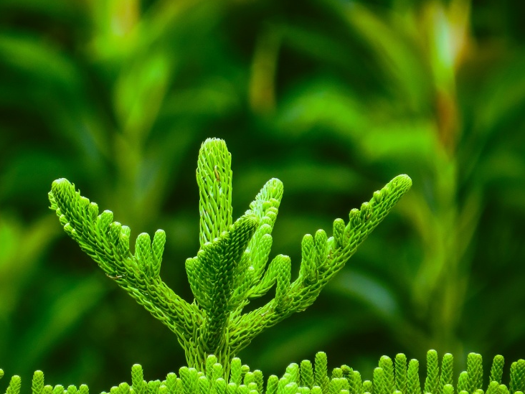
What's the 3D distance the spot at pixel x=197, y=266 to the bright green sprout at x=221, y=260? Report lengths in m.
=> approximately 0.010 m
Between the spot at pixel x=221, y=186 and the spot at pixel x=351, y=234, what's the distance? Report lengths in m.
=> approximately 0.052 m
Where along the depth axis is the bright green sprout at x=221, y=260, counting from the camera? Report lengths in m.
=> approximately 0.435 m
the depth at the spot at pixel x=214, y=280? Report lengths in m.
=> approximately 0.442 m
